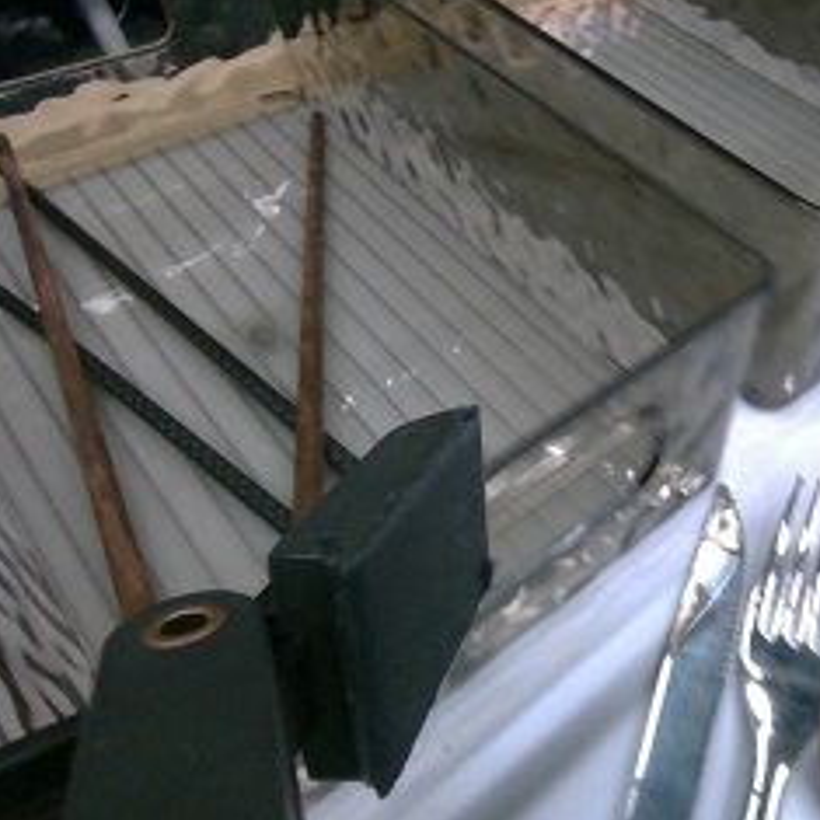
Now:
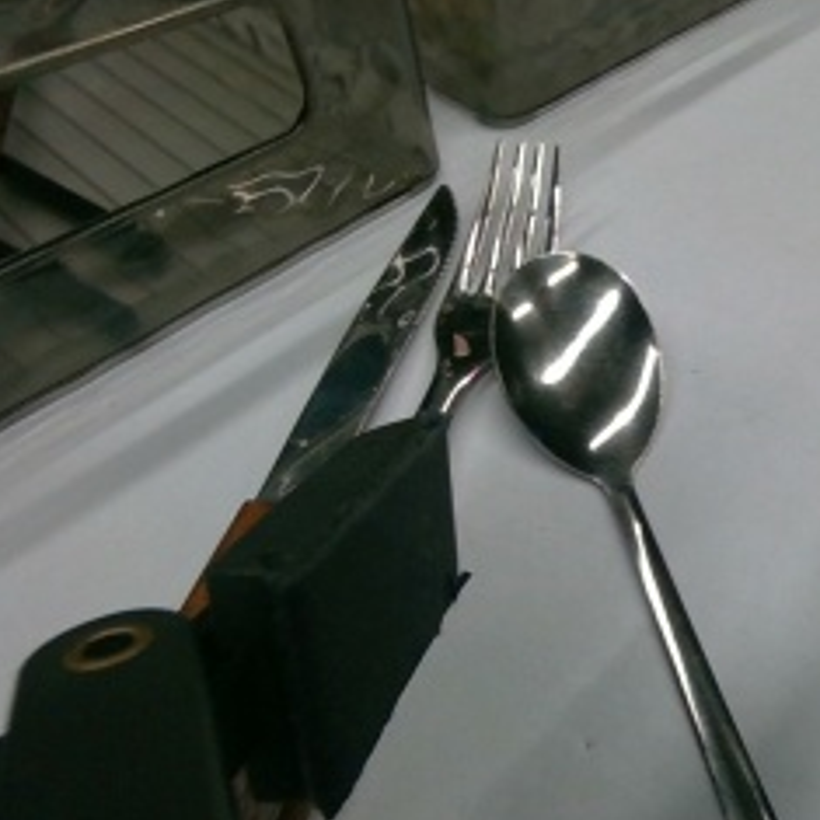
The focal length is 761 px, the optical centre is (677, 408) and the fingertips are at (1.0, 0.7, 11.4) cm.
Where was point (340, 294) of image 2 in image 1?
[640, 623]
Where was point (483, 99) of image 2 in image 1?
[755, 382]
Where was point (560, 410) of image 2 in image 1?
out of view
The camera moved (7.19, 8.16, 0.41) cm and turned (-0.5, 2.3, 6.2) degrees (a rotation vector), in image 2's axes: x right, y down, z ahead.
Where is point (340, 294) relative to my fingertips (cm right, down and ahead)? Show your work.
Same point in image 1: (640, 623)
Lens distortion: small
With the camera's turn undone = (640, 623) rotated by (0.5, -2.3, -6.2) degrees = (633, 621)
Shift in y = 621 − 294 = 327 px
Pixels from centre = 621 − 408 = 213 px
Depth = (focal length × move down − pixels from centre × move ahead) / shift = (761 × 8.16 − 213 × 0.41) / 327 = (6209.76 − 87.33) / 327 = 6122.43 / 327 = 18.7 cm
Right of the camera = (x − centre x) × depth / focal length = (340 − 677) × 18.7 / 761 = -8.3 cm
Down from the camera = (y − centre y) × depth / focal length = (294 − 408) × 18.7 / 761 = -2.8 cm
Offset = (right, down, depth) − fingertips = (-8.3, -2.8, 18.7) − (1.0, 0.7, 11.4) = (-9.3, -3.5, 7.3) cm
Would the fingertips close on that exact spot? no
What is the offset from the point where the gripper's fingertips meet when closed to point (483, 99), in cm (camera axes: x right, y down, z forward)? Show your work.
Same point in image 1: (755, 382)
Lens distortion: small
With the camera's turn undone = (755, 382) rotated by (0.5, -2.3, -6.2) degrees = (721, 369)
Shift in y = 369 − 99 = 270 px
Pixels from centre = 369 − 408 = -39 px
Depth = (focal length × move down − pixels from centre × move ahead) / shift = (761 × 8.16 − (-39) × 0.41) / 270 = (6209.76 − (-15.99)) / 270 = 6225.75 / 270 = 23.1 cm
Right of the camera = (x − centre x) × depth / focal length = (483 − 677) × 23.1 / 761 = -5.9 cm
Down from the camera = (y − centre y) × depth / focal length = (99 − 408) × 23.1 / 761 = -9.4 cm
Offset = (right, down, depth) − fingertips = (-5.9, -9.4, 23.1) − (1.0, 0.7, 11.4) = (-6.9, -10.1, 11.7) cm
Would the fingertips close on that exact spot? no
